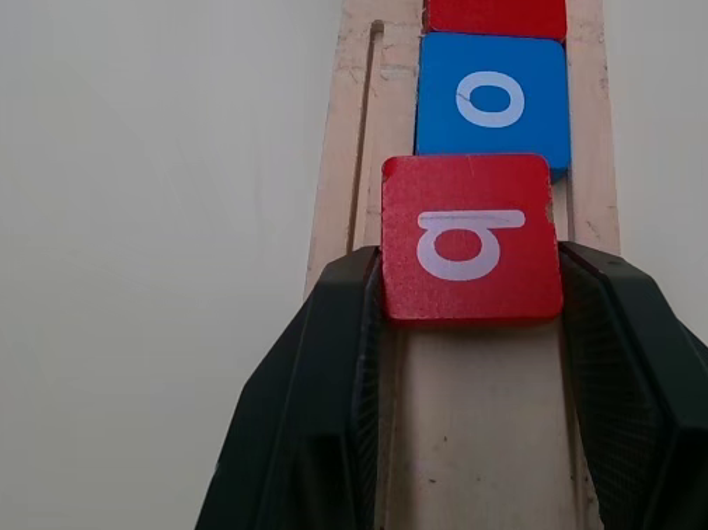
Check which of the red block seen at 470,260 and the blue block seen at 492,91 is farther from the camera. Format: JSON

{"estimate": "blue block"}

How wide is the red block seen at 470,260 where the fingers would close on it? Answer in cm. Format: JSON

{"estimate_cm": 2.9}

